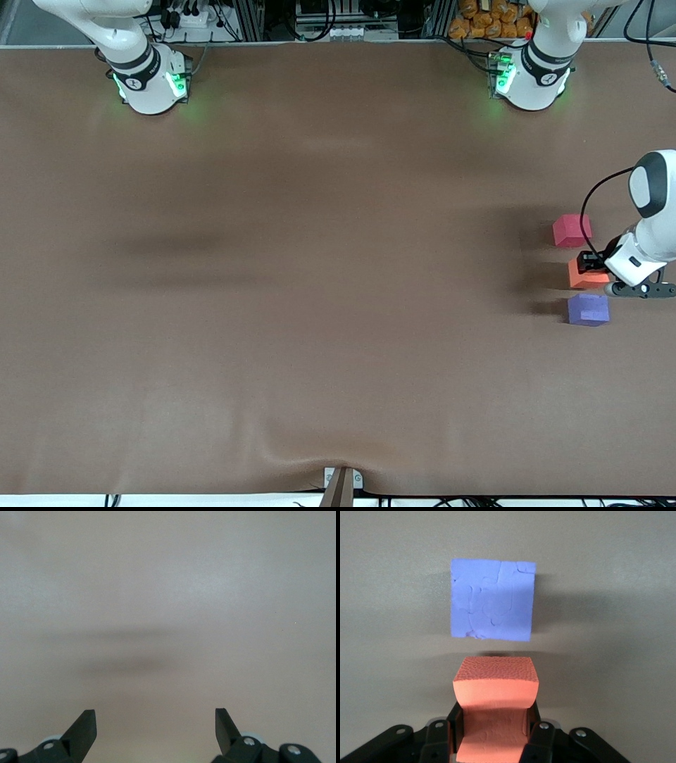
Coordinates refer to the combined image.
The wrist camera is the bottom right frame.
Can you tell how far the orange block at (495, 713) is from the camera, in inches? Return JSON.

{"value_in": 5.4}

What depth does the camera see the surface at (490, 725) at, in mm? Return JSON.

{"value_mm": 137}

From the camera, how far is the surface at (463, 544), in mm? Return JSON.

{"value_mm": 196}

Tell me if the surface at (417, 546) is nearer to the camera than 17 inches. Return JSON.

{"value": true}

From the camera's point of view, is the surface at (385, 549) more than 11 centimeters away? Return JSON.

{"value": true}

